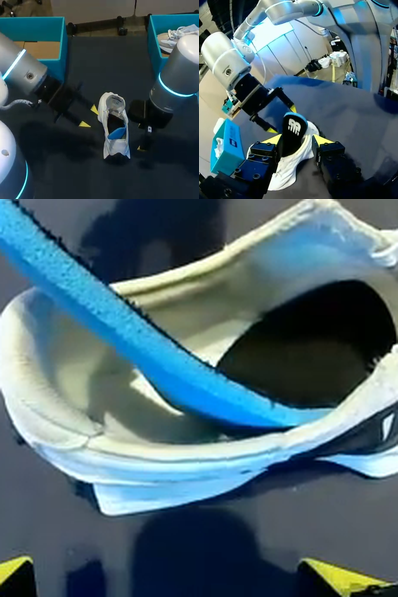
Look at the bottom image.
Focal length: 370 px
Prompt: What depth does the camera see the spot at pixel 213,213 at?
Response: 0.255 m

Prompt: What is the depth value of the shoe located at 107,440?
Response: 0.107 m

Prompt: Depth ordering question: the spot at pixel 149,241 in front of the spot at pixel 191,504 relative to the camera?
Response: no

Prompt: If I'm looking through this camera, how far away is the spot at pixel 302,442?
Response: 0.108 m

Prompt: how far away is the spot at pixel 14,535 from the camera in this shot
Response: 0.180 m

Prompt: Estimate the distance between the camera and the spot at pixel 269,260.
Response: 0.135 m

Prompt: Say the depth of the spot at pixel 166,520.
Response: 0.185 m

